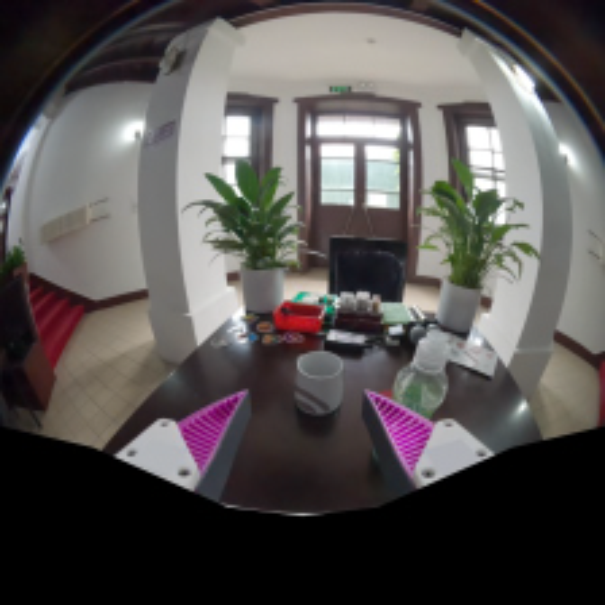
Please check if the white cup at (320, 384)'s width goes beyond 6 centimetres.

Yes.

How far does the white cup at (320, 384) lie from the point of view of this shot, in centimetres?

Looks like 38.2 centimetres.

